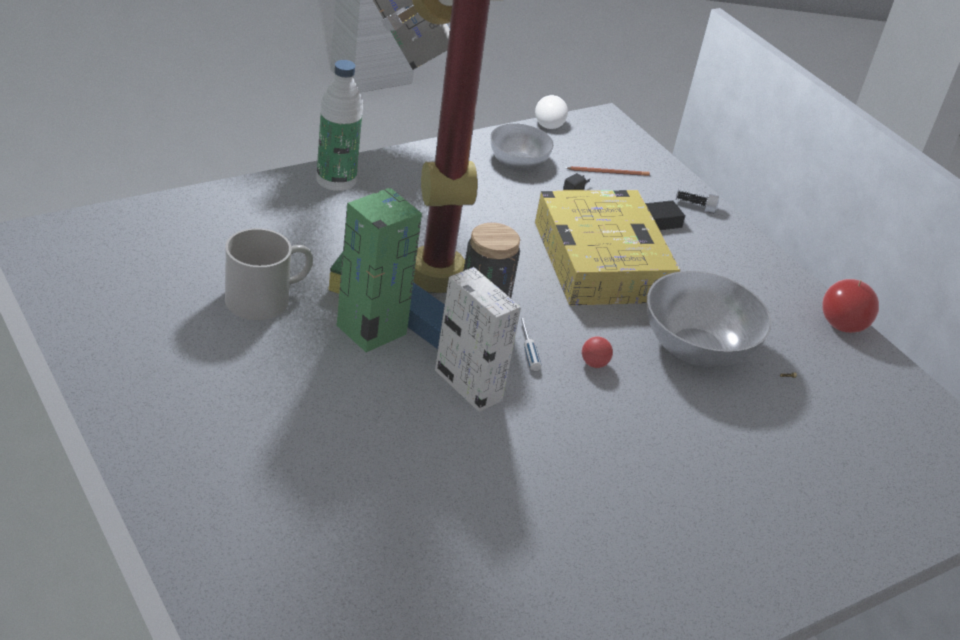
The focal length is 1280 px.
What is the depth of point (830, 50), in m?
4.56
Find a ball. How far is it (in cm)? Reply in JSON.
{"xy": [551, 112], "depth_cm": 218.2}
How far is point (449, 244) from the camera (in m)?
1.79
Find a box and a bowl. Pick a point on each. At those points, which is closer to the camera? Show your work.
Box: at (378, 268), depth ≈ 161.9 cm
Bowl: at (520, 146), depth ≈ 214.2 cm
Compare the depths: 161.9 < 214.2
Closer: box
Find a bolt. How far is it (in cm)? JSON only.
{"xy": [700, 200], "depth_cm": 207.4}
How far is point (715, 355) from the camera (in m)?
1.71
